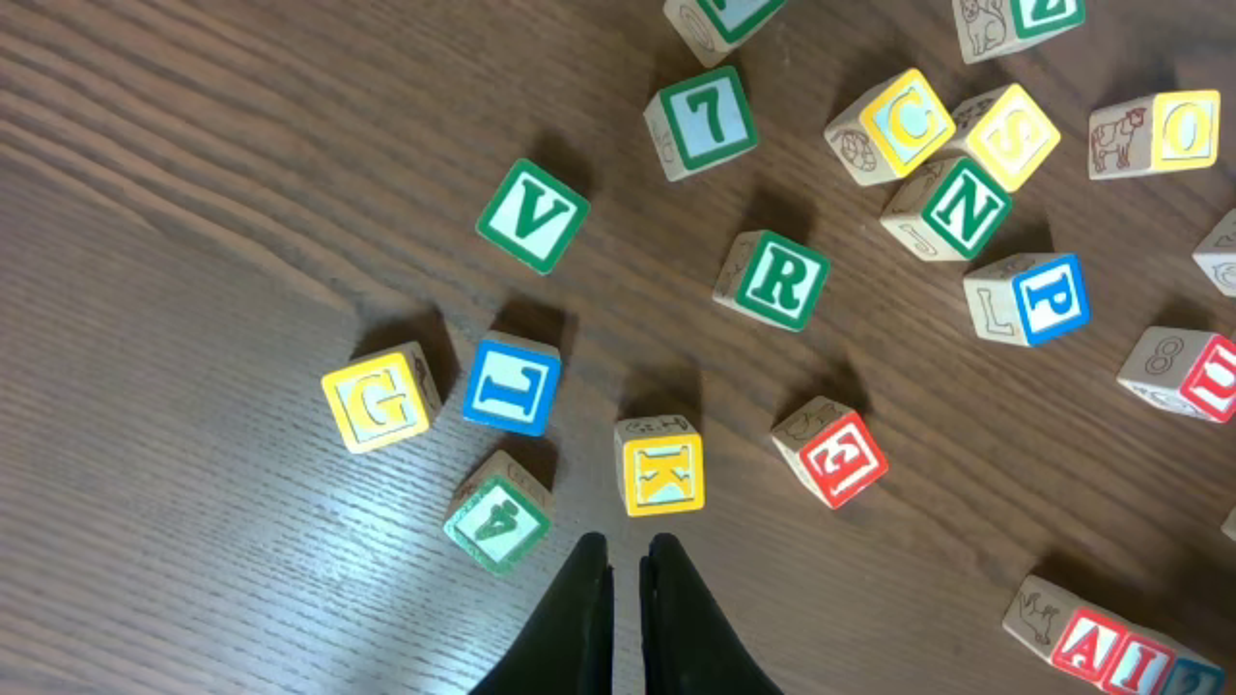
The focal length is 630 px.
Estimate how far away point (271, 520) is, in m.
0.251
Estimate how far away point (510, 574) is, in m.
0.267
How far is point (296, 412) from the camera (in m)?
0.246
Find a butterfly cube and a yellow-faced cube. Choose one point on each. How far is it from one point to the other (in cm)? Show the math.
Butterfly cube: at (698, 114), depth: about 22.1 cm
Yellow-faced cube: at (1007, 136), depth: about 23.8 cm
Offset in the image plane: about 12.1 cm
Depth offset = 23.8 - 22.1 = 1.7 cm
Total distance = sqrt(offset in the image plane^2 + depth offset^2) = sqrt(12.1^2 + 1.7^2) = 12.2 cm
